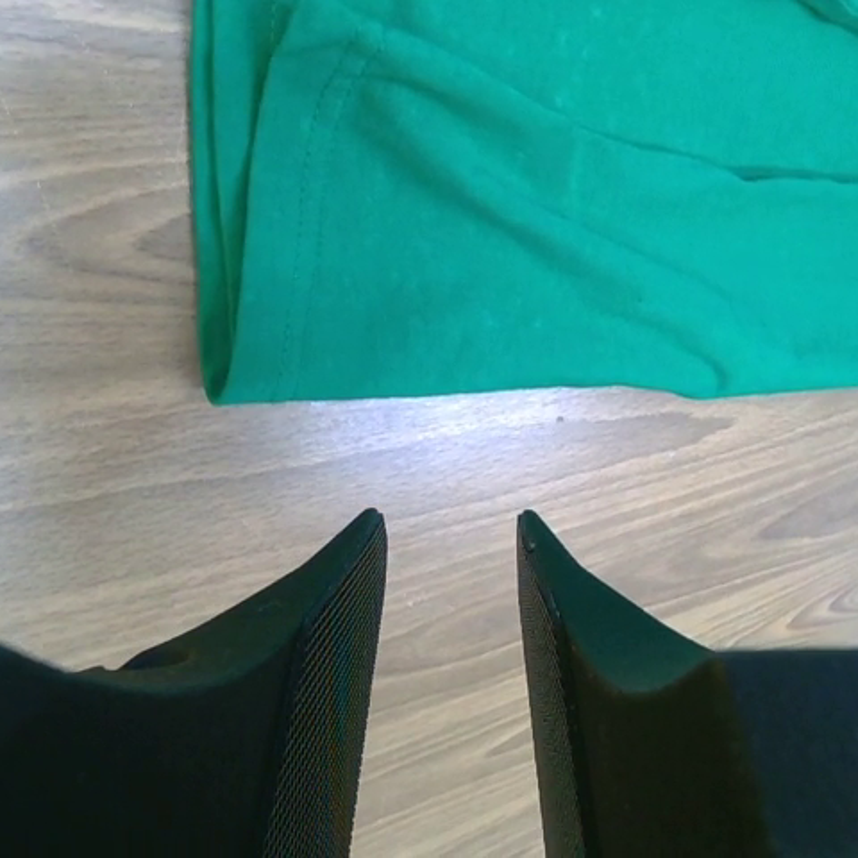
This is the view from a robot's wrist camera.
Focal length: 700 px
Is the fabric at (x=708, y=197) still farther away than 6 cm along the line the tool tip is pointing? Return a boolean.
Answer: true
Does the hand's line of travel pass the fabric at a distance of 4 cm or less? Return a boolean.
Answer: false
